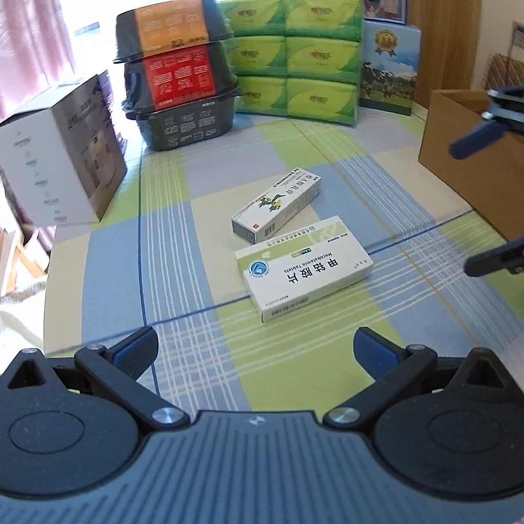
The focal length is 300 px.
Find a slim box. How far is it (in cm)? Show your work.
Location: (276, 205)
Edge pixels: (266, 191), (289, 220)
Size in pixels = √((289 − 266)² + (220 − 191)²) = 37 px
Real size ≈ 4.3 cm
Distance from the camera = focal length × real size / size in pixels = 300 × 4.3 / 37 = 34.9 cm
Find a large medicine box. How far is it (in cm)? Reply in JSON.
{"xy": [302, 267], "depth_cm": 27.3}
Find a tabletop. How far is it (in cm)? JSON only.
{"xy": [109, 258], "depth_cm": 32.8}
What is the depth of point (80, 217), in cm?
36.0
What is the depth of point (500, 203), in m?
0.294
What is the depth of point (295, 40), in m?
0.410
